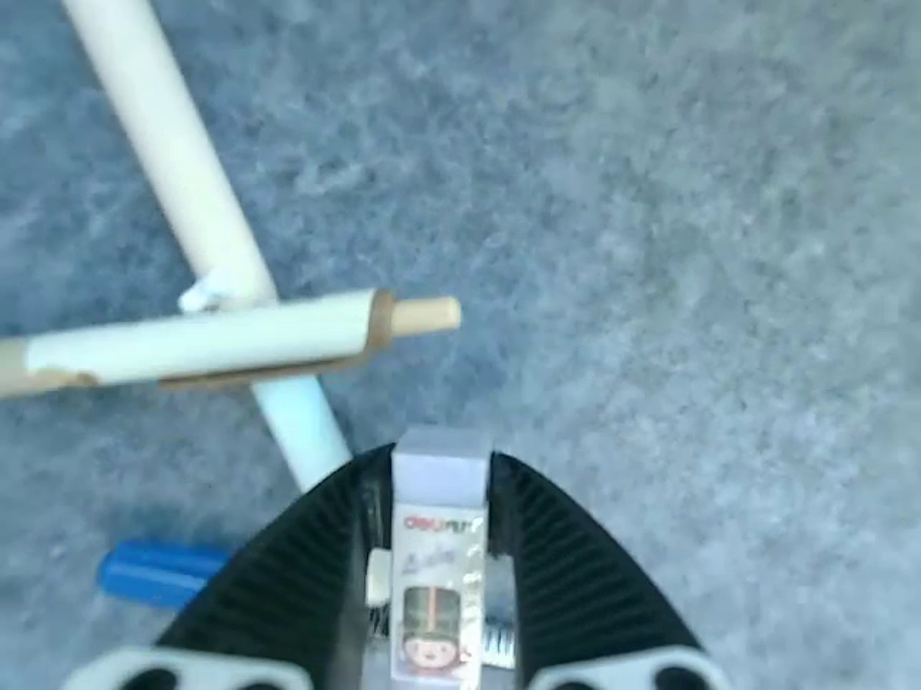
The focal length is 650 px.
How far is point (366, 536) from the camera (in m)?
0.109
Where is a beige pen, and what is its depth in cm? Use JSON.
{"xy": [203, 347], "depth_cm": 11.1}
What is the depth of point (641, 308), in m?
0.130
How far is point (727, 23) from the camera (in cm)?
11.3
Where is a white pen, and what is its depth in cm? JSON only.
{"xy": [174, 144], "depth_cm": 11.0}
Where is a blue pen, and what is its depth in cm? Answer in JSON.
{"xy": [151, 571], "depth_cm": 13.8}
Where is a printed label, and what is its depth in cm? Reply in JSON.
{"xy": [435, 577], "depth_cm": 11.8}
